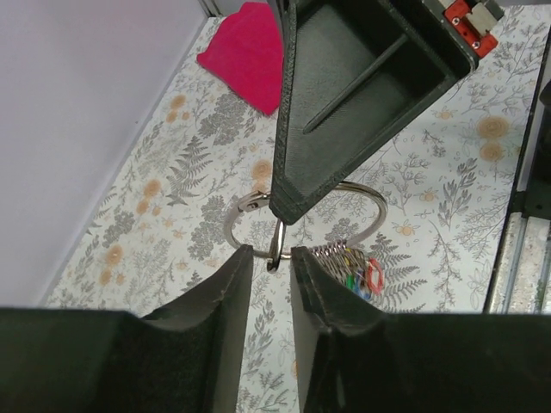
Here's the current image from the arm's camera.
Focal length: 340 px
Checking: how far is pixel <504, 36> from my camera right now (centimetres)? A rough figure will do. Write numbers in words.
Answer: fifty-two centimetres
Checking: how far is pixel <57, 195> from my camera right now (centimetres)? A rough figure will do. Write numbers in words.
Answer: sixty-five centimetres
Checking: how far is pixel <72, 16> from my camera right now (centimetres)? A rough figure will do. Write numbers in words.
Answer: sixty centimetres
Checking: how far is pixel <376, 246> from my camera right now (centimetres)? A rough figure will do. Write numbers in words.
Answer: forty-six centimetres
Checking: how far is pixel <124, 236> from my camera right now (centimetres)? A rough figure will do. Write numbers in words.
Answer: sixty-four centimetres
